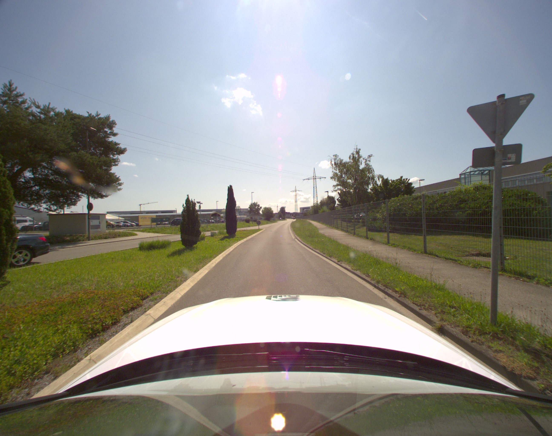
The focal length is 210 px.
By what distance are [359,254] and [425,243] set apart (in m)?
4.01

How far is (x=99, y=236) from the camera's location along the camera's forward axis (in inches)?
645

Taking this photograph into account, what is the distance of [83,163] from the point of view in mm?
13618

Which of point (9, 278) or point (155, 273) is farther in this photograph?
point (155, 273)

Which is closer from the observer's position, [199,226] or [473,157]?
[473,157]

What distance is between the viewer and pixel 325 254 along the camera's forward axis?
786 centimetres

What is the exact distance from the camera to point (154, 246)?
33.4ft

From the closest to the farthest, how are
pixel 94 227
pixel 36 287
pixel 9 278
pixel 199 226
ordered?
pixel 9 278 → pixel 36 287 → pixel 199 226 → pixel 94 227

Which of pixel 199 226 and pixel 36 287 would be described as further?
pixel 199 226

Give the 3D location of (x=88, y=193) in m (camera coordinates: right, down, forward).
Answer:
(-15.43, -1.84, 16.64)

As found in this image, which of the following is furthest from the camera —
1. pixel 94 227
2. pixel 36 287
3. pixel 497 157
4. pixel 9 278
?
pixel 94 227

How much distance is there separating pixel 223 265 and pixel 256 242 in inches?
250

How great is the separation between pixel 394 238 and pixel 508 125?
31.3ft

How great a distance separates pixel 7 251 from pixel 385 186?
43179mm

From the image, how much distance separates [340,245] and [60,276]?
31.2 feet

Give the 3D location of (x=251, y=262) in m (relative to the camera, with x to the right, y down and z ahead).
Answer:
(-1.01, 1.61, 7.39)

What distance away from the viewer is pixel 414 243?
29.9 ft

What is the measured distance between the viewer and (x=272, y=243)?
1289 centimetres

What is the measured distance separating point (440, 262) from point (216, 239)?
13.3m

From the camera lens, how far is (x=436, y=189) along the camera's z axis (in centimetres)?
5906

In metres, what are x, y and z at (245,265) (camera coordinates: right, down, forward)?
(-1.12, 1.59, 6.79)

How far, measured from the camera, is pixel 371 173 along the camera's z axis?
74.2 feet

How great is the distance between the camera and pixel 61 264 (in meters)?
7.10
